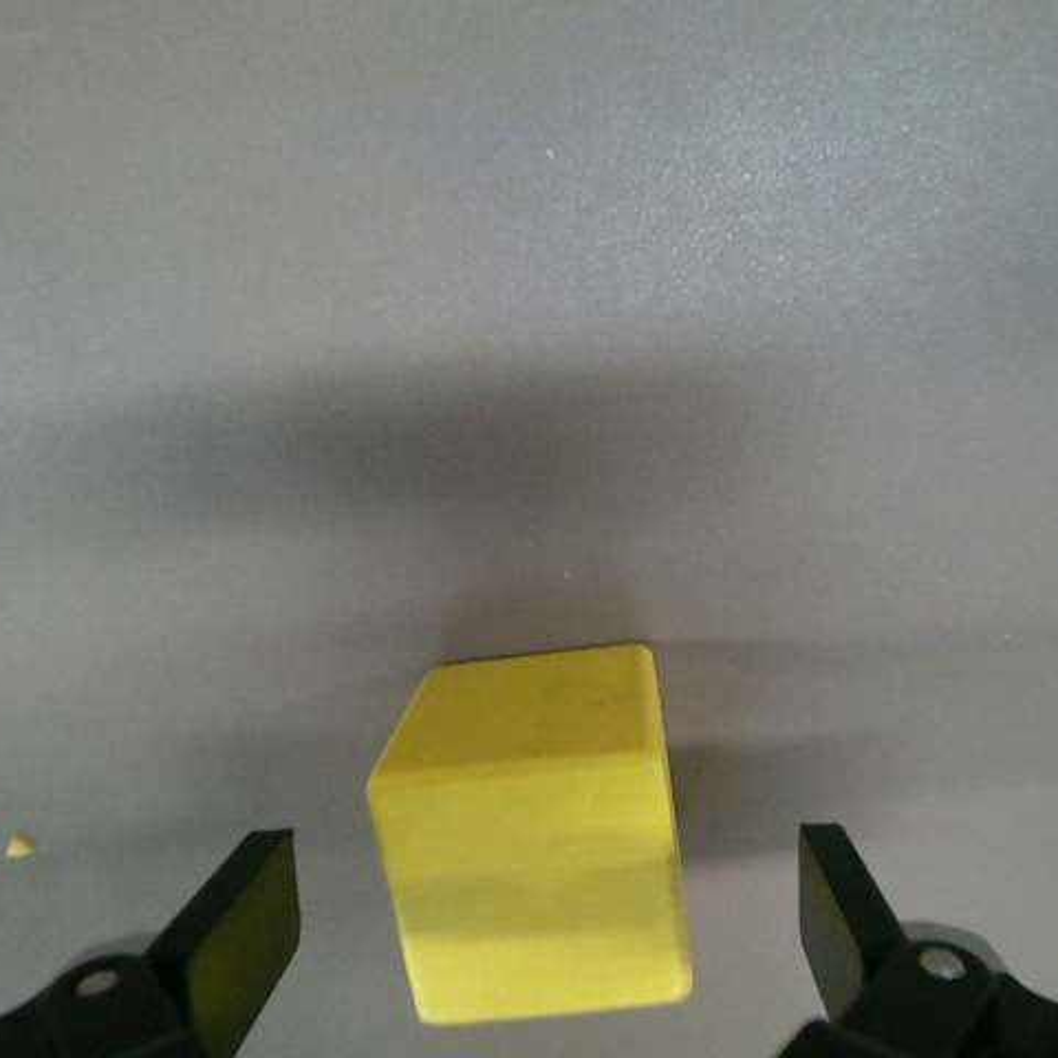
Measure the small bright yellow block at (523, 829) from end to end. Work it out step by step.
Physical size ~ 6.6 cm
Edge pixels: (504, 660), (545, 1015)
Apparent size = sqrt((545 - 504)**2 + (1015 - 660)**2) = 357 px
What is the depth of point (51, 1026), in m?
0.10
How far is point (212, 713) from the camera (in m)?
0.19
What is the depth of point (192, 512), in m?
0.18
